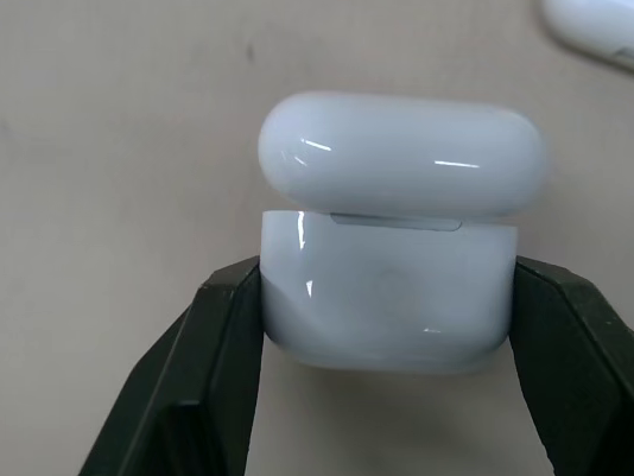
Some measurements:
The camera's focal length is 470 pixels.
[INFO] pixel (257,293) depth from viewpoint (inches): 3.5
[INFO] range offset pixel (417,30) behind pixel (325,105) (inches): 1.6
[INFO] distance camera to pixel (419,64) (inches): 4.6
